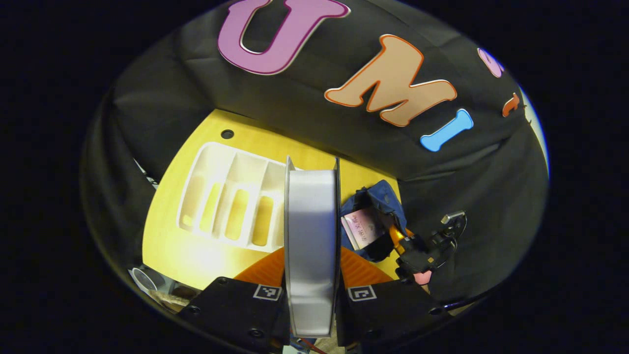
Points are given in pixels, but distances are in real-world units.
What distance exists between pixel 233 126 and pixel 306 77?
0.413 metres

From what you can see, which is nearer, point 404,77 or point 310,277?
point 310,277

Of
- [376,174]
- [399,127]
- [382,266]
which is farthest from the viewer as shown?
[376,174]

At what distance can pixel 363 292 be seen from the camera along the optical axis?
0.200 ft

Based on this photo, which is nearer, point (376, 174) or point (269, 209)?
point (269, 209)

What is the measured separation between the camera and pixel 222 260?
0.359m

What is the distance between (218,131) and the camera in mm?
521

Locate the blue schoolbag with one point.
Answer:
[376, 203]

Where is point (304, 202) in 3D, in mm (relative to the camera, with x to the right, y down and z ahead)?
(-9, 19, 114)

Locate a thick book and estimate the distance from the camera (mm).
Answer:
[311,230], 108 mm

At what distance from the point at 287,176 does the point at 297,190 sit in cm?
1.3

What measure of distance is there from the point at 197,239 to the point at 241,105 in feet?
1.687

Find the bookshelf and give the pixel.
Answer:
(230,196)

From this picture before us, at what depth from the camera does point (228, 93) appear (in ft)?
1.238

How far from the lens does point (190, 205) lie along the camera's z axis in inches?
11.84

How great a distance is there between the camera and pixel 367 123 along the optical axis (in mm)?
468

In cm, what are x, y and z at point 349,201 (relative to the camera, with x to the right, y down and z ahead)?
(13.2, 9.9, 62.3)

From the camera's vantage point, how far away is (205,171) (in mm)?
365

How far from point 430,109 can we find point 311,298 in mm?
556

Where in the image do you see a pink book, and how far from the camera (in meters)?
(362,228), 0.573 meters

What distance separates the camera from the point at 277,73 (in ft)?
0.995
